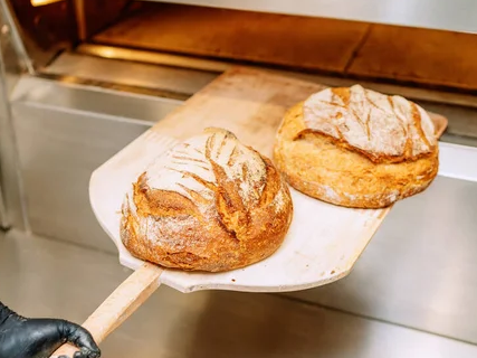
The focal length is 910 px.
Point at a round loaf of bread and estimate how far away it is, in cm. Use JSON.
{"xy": [208, 206], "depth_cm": 109.1}
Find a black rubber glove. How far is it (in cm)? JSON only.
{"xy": [30, 349], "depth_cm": 113.4}
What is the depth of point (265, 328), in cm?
142.6
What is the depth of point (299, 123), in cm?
121.1
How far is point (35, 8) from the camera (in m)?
1.493
